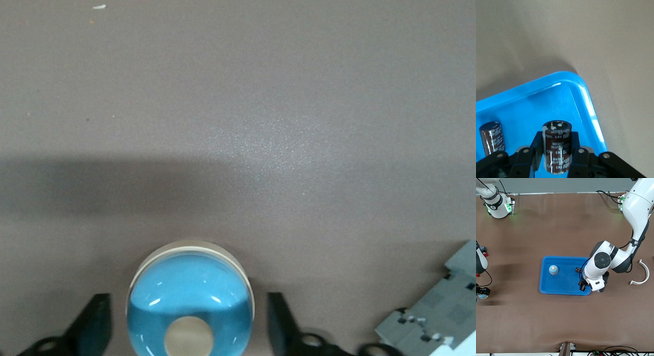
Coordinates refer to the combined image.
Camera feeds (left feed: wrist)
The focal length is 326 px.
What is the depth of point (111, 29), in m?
0.157
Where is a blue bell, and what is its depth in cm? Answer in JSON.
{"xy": [189, 320], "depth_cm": 12.7}
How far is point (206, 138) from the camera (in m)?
0.162
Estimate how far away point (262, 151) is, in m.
0.164
